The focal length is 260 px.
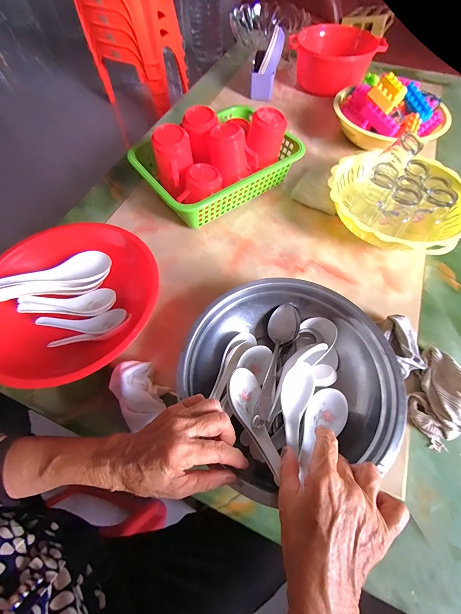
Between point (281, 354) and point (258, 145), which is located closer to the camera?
point (281, 354)

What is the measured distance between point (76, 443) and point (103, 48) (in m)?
2.18

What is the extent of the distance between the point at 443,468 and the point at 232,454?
0.918 ft

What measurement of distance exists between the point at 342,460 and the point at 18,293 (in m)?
0.46

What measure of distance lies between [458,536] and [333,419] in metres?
0.18

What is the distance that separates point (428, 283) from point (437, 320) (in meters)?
0.07

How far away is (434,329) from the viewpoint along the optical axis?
404mm

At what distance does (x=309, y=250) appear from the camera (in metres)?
0.48

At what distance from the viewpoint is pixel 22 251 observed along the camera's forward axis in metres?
0.39

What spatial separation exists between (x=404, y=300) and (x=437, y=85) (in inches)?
31.85

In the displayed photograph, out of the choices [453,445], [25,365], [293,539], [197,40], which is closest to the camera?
[293,539]

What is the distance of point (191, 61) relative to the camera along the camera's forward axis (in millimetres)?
2087

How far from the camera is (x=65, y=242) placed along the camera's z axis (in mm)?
408

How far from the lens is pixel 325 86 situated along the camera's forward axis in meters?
0.73

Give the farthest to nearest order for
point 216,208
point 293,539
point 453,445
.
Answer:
point 216,208 → point 453,445 → point 293,539

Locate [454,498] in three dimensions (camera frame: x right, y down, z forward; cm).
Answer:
(26.4, 22.6, 30.3)

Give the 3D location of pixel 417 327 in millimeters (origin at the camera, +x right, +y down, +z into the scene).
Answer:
(291, 32, 400)

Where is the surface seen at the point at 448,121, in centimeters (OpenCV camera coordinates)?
(48.1, -41.1, 56.7)

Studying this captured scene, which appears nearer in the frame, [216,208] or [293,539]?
[293,539]

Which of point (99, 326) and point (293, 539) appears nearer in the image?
point (293, 539)

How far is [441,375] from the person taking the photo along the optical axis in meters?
0.35

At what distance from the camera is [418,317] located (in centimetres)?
41.3

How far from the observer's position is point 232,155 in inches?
18.39
